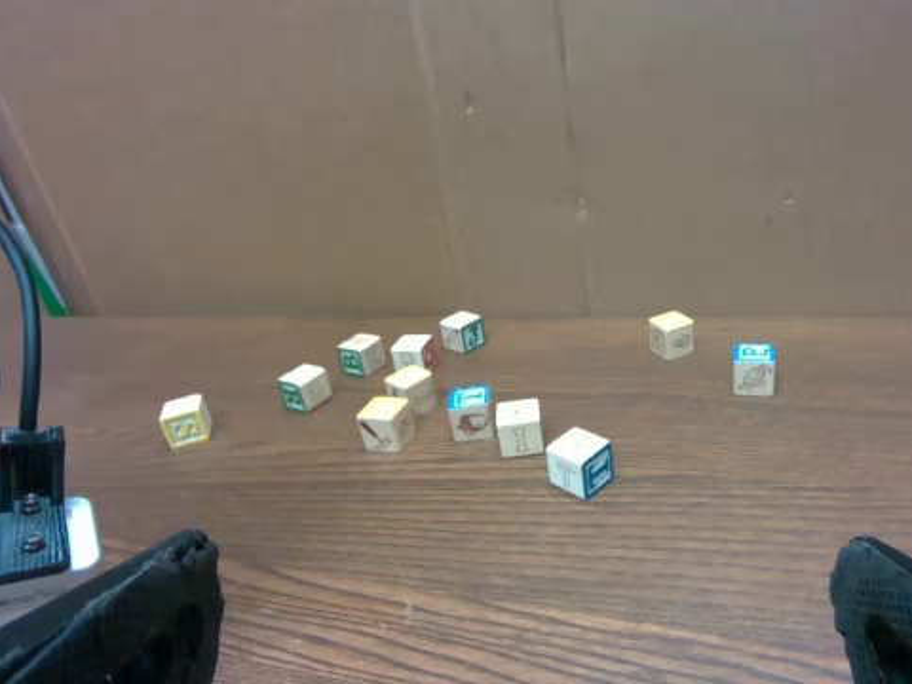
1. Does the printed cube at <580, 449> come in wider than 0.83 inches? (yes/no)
yes
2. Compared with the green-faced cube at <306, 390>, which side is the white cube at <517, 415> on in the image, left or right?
right
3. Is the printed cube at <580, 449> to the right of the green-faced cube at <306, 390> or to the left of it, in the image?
right
